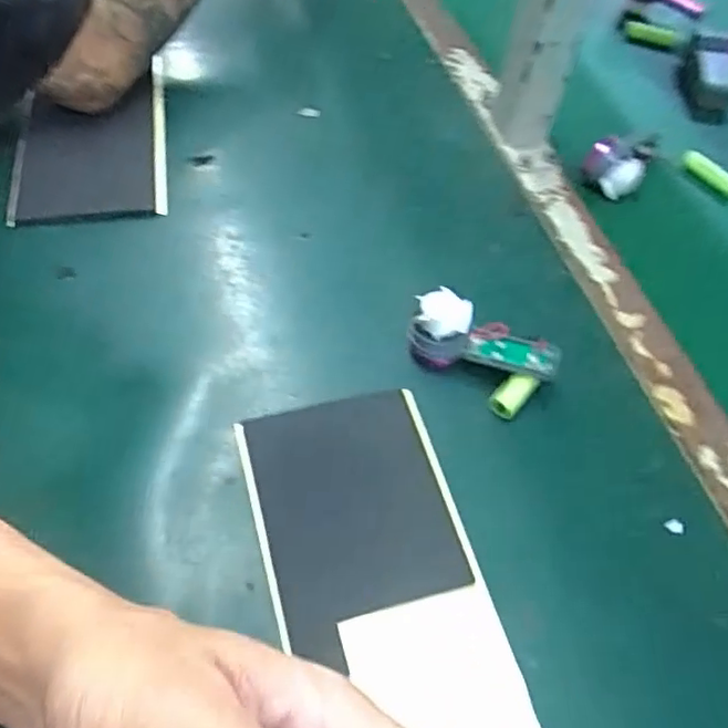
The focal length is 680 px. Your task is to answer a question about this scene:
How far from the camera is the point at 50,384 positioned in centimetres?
41.4

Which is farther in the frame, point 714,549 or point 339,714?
point 714,549

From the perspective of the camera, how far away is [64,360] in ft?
1.39

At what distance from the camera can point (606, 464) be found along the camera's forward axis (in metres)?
0.40

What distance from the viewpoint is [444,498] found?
1.215ft

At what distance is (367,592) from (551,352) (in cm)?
18.1

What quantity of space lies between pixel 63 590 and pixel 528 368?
284 mm

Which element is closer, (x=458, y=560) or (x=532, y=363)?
(x=458, y=560)

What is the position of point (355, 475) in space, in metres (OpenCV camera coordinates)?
(-0.005, 0.062, 0.383)

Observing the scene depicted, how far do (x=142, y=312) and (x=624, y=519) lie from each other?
32.6 centimetres

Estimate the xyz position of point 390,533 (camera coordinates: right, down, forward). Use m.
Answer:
(0.014, 0.091, 0.368)

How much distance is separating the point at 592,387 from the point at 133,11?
445 mm

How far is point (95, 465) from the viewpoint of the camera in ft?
1.28

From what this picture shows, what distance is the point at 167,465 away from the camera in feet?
1.26

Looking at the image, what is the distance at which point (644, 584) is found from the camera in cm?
36.4

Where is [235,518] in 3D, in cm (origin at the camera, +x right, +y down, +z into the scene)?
(-7.1, 8.4, 37.3)

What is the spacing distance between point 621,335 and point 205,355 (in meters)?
0.28

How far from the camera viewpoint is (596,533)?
1.248ft

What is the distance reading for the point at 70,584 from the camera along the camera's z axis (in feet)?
0.77

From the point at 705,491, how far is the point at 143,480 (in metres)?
0.33

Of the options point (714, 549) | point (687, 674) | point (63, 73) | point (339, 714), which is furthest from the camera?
point (63, 73)

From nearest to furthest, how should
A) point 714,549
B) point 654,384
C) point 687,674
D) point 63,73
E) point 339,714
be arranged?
point 339,714 < point 687,674 < point 714,549 < point 654,384 < point 63,73

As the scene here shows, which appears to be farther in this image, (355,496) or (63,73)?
(63,73)
